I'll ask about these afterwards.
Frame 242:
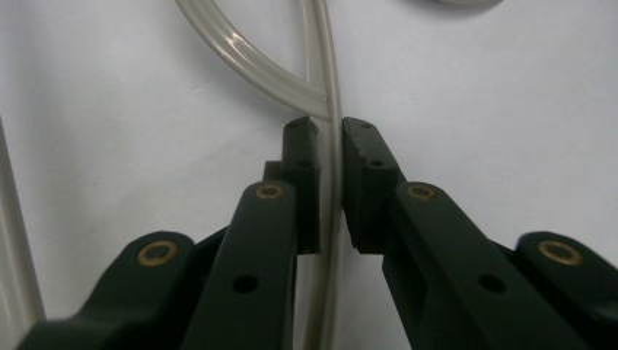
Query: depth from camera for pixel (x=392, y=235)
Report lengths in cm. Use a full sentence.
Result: Along the camera's viewing axis, pixel (x=392, y=235) is 7.5 cm out.
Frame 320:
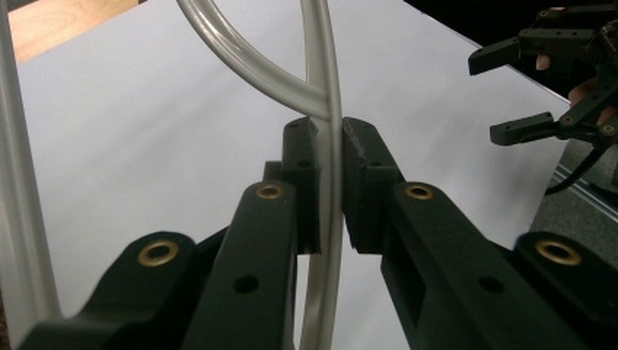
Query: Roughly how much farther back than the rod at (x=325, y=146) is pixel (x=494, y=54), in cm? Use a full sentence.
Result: From the camera, pixel (x=494, y=54) is more distant than the rod at (x=325, y=146) by 17.6 cm.
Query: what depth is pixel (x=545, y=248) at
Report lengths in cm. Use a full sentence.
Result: From the viewpoint of this photo, pixel (x=545, y=248) is 6.3 cm away.
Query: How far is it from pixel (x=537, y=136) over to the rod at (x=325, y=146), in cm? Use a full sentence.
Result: The 3D distance between pixel (x=537, y=136) and the rod at (x=325, y=146) comes to 21.9 cm.
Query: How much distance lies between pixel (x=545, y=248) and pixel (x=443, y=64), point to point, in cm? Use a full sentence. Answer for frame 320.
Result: The estimated distance from pixel (x=443, y=64) to pixel (x=545, y=248) is 41.2 cm.
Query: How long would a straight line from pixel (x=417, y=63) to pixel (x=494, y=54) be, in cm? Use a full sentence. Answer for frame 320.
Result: The distance from pixel (x=417, y=63) to pixel (x=494, y=54) is 13.8 cm.
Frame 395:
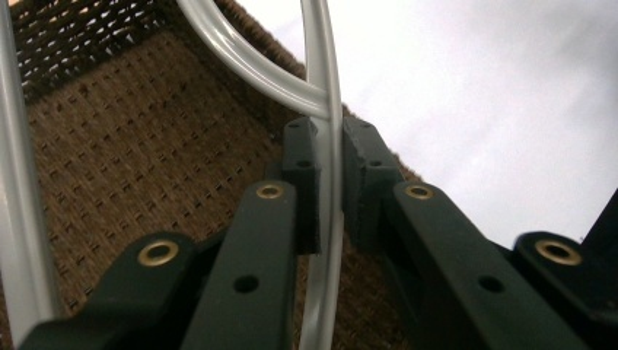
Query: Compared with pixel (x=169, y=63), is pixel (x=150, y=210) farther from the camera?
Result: No
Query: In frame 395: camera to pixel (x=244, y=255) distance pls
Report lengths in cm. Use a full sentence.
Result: From where the picture was taken, pixel (x=244, y=255) is about 5.9 cm away.
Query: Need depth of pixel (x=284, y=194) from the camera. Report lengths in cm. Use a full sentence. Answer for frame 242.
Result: In camera coordinates, pixel (x=284, y=194) has a depth of 6.8 cm.
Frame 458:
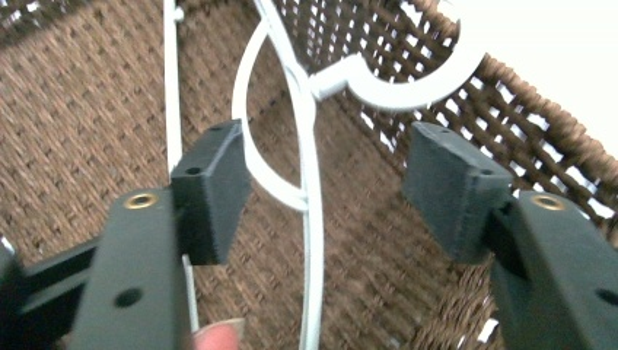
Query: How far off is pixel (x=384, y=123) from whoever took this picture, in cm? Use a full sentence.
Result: Along the camera's viewing axis, pixel (x=384, y=123) is 22.4 cm out.
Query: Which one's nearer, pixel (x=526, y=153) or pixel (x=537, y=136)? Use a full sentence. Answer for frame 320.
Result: Of pixel (x=537, y=136) and pixel (x=526, y=153), the one nearer the lens is pixel (x=537, y=136).
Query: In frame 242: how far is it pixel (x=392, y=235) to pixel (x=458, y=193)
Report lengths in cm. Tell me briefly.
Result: Straight-line distance, pixel (x=392, y=235) to pixel (x=458, y=193): 4.3 cm.
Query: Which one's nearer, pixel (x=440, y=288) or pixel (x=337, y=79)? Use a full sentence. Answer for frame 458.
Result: Between pixel (x=440, y=288) and pixel (x=337, y=79), the one more in the foreground is pixel (x=337, y=79).
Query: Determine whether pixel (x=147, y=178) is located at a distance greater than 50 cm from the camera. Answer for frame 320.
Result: No
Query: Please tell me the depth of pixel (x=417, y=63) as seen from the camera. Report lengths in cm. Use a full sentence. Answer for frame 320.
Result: Seen from the camera, pixel (x=417, y=63) lies at a depth of 41.1 cm.
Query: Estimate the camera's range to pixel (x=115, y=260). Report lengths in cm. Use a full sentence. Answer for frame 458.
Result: Pixel (x=115, y=260) appears at a camera distance of 5.9 cm.
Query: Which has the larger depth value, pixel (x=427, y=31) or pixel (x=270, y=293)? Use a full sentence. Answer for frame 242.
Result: Of pixel (x=427, y=31) and pixel (x=270, y=293), the one with the larger depth is pixel (x=427, y=31).
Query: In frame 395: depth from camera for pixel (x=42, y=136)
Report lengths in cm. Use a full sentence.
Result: Pixel (x=42, y=136) appears at a camera distance of 26.8 cm.
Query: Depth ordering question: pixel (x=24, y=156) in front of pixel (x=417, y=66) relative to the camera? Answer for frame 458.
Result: No
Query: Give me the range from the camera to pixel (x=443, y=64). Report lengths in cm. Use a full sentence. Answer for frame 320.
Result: Pixel (x=443, y=64) lies at roughly 41.9 cm from the camera.
